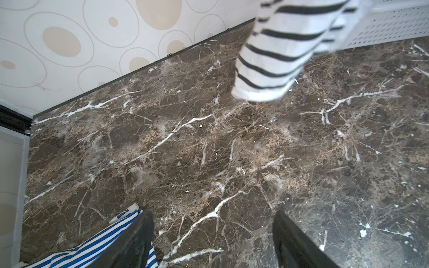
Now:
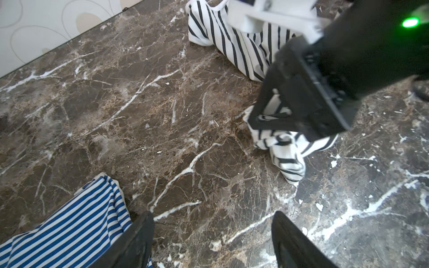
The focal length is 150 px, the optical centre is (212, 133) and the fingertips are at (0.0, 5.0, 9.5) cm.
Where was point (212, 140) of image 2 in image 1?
[238, 187]
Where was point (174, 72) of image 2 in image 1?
[207, 116]
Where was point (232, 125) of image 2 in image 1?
[258, 175]
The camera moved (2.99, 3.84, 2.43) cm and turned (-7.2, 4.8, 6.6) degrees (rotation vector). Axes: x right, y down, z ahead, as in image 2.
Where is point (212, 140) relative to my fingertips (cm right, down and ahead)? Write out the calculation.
Same point in image 1: (238, 187)
Lens distortion: small, but non-square pixels can throw off triangulation
Depth by eye ≈ 24.3 cm
Right of the camera = (x - centre x) · depth / focal length = (212 - 212) · 24.3 / 150 = 0.0 cm
Down from the camera = (y - centre y) · depth / focal length = (140 - 133) · 24.3 / 150 = 1.1 cm
Offset = (right, down, depth) - fingertips = (0.0, 1.1, 24.3) - (0.0, 5.0, 9.5) = (0.0, -3.9, 14.8) cm
Is that point where the fingertips would close? no
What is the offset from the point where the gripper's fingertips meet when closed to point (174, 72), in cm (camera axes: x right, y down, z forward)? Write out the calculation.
Same point in image 1: (207, 116)
Lens distortion: small, but non-square pixels can throw off triangulation
Depth by eye ≈ 28.5 cm
Right of the camera ≈ -7.3 cm
Down from the camera ≈ -10.9 cm
Offset = (right, down, depth) - fingertips = (-7.3, -10.9, 28.5) - (0.0, 5.0, 9.5) = (-7.3, -15.9, 19.0) cm
Is that point where the fingertips would close? no
